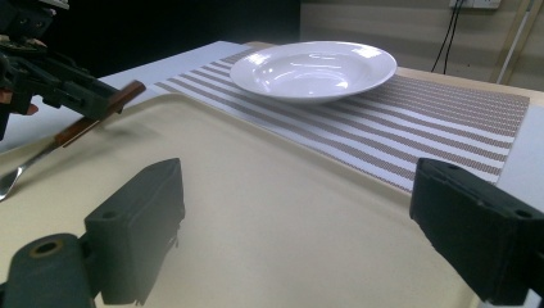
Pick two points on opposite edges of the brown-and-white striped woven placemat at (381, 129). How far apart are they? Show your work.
Real size ≈ 43.8 cm
Opposite edges: (154, 90), (508, 151)
Size in pixels = √((508 − 154)² + (151 − 90)²) = 359 px
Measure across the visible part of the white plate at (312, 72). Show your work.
Real size ≈ 20.0 cm
Opposite edges: (231, 72), (394, 72)
Size in pixels = 394 − 231 = 163 px
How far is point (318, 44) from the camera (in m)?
0.440
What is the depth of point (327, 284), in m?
0.155
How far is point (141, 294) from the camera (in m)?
0.067
